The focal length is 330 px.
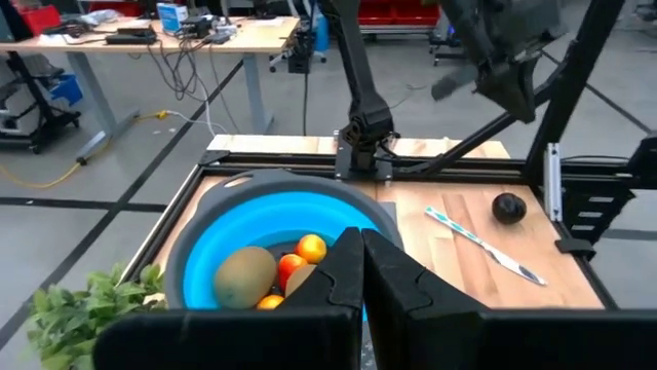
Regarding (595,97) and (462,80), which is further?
(595,97)

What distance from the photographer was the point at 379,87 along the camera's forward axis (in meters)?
3.231

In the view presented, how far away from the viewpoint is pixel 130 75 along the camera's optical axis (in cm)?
353.7

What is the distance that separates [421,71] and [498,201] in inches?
129.10

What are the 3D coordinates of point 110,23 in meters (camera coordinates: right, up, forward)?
(-1.462, 1.090, 2.174)

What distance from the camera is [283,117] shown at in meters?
2.756

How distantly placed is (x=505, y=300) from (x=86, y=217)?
85.63 inches

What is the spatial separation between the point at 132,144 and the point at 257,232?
2.602 meters

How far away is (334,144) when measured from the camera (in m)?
0.850

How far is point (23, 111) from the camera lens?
2279mm

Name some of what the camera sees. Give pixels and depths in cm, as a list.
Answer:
- bowl (347, 213): 34.6 cm

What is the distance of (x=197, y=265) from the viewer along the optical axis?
29.8cm

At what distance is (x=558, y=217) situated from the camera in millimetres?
632

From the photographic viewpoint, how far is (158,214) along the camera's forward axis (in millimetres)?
1900

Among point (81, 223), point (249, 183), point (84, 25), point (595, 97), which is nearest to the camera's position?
point (249, 183)

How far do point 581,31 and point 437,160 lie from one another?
1.035 ft

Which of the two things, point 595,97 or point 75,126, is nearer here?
point 75,126

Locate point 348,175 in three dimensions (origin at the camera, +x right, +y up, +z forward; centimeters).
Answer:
(3.8, 2.8, 72.9)
